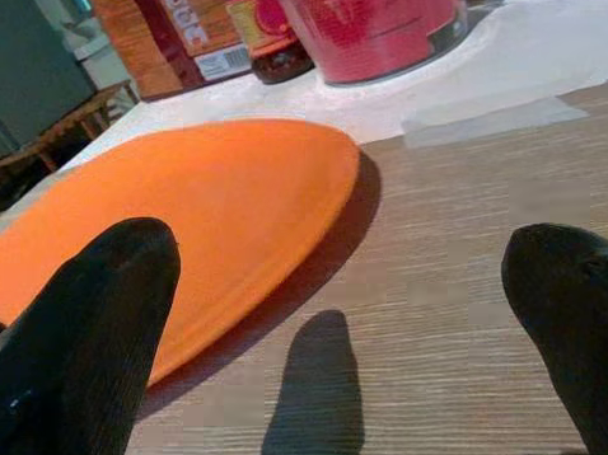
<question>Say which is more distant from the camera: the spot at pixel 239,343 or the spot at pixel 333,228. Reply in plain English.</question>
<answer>Between the spot at pixel 239,343 and the spot at pixel 333,228, the greater distance from the camera belongs to the spot at pixel 333,228.</answer>
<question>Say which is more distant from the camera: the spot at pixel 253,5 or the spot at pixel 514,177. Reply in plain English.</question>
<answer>Between the spot at pixel 253,5 and the spot at pixel 514,177, the greater distance from the camera belongs to the spot at pixel 253,5.</answer>
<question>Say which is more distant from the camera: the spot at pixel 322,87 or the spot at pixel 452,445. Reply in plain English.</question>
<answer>Between the spot at pixel 322,87 and the spot at pixel 452,445, the greater distance from the camera belongs to the spot at pixel 322,87.</answer>
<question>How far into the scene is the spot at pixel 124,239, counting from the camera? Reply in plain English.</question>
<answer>Looking through the camera, the spot at pixel 124,239 is about 86 millimeters away.</answer>
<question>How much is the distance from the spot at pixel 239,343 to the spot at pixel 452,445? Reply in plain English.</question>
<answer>The estimated distance from the spot at pixel 452,445 to the spot at pixel 239,343 is 73 millimeters.</answer>
